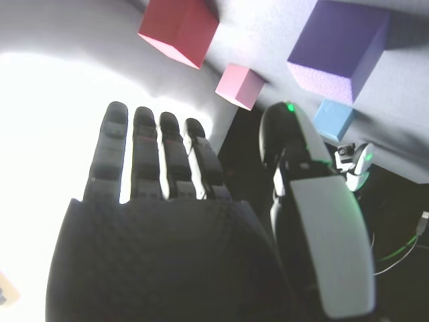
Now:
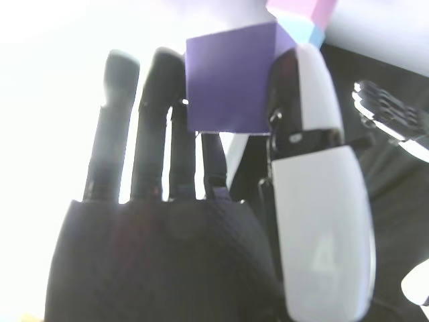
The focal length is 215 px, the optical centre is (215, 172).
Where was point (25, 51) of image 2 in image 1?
[56, 85]
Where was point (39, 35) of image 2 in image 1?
[68, 78]
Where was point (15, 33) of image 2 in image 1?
[54, 74]
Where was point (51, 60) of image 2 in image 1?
[70, 93]
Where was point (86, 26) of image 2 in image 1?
[97, 78]
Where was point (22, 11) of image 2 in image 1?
[62, 64]
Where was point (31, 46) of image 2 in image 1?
[61, 83]
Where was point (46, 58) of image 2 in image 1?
[67, 91]
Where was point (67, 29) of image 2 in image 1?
[85, 78]
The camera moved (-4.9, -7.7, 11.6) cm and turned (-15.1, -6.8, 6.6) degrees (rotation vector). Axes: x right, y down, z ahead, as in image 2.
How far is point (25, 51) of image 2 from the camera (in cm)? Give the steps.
In image 1: (56, 85)
Lens distortion: too large to triangulate
Depth by eye ≈ 19.0 cm
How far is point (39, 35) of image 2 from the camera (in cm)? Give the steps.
In image 1: (68, 78)
Lens distortion: too large to triangulate
Depth by eye ≈ 19.2 cm
